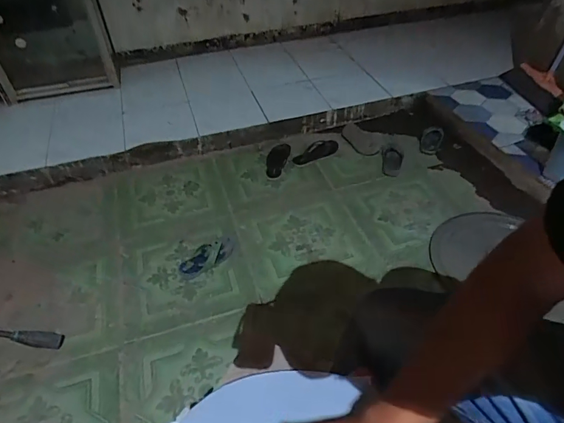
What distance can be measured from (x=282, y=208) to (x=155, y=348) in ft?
2.032

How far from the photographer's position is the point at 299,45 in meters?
2.057

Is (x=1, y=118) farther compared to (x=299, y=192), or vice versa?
(x=1, y=118)

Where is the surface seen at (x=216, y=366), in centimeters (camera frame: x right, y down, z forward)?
(-16.8, 39.8, 103.4)

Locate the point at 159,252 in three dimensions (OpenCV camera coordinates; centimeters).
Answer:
(-40.1, 13.4, 131.5)

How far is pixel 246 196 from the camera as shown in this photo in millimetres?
1459

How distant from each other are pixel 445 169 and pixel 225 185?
0.850m

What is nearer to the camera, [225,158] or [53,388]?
[53,388]

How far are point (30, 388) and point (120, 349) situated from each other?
22.3 cm

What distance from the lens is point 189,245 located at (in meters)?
1.330

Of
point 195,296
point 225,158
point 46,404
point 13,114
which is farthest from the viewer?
point 13,114

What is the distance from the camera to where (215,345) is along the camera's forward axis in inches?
42.28

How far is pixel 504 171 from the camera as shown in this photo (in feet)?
4.691

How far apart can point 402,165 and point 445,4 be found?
0.995 metres

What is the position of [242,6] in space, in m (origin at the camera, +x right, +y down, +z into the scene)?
(-0.189, -0.987, 1.939)

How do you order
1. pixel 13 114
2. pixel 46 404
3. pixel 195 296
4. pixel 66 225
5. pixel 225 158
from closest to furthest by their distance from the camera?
1. pixel 46 404
2. pixel 195 296
3. pixel 66 225
4. pixel 225 158
5. pixel 13 114

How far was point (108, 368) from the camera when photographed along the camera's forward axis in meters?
1.035

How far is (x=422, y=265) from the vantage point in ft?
4.071

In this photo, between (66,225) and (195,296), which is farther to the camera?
(66,225)

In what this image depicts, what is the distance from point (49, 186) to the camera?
1537mm

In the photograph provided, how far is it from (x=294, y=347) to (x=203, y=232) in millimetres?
536

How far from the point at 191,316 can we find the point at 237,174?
2.122ft

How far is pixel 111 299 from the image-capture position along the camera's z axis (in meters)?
1.198
